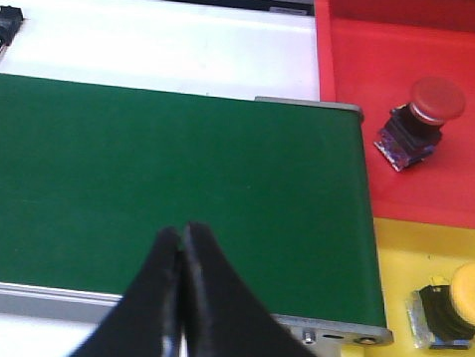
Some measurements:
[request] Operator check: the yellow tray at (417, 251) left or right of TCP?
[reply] The answer is right.
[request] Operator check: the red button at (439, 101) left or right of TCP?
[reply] The answer is right.
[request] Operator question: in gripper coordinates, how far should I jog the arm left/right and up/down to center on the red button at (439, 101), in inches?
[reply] It's 7.0 in to the right and 1.1 in down.
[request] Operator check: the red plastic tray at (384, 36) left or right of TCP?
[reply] The answer is right.
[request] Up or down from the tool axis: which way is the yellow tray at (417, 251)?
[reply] Move the gripper down.
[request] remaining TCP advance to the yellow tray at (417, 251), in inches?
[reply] About 7.8 in.
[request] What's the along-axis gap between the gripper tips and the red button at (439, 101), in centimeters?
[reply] I'd say 22.4 cm.
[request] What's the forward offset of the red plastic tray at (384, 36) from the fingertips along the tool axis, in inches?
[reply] 15.0 in in the pointing direction.
